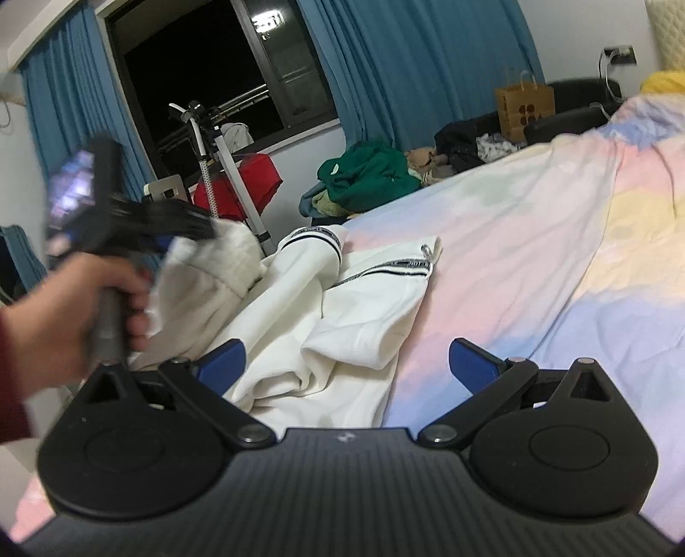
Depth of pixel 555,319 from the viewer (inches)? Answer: Roughly 9.6 inches.
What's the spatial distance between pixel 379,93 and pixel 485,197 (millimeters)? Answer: Just about 1351 millimeters.
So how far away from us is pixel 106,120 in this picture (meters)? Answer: 1.356 meters.
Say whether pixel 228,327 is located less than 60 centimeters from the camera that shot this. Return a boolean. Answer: True
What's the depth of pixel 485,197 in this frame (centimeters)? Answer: Close to 50.7 centimeters.
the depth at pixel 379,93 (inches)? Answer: Its depth is about 61.4 inches.
